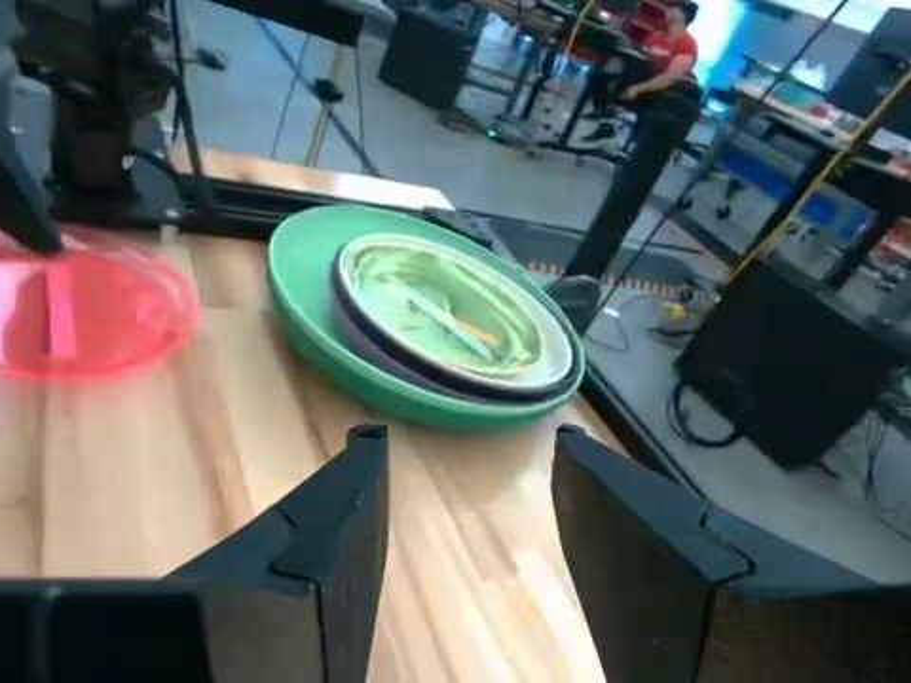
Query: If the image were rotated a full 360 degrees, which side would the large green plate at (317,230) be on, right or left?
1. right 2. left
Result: 2
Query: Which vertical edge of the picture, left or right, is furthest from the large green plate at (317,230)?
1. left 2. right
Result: 2
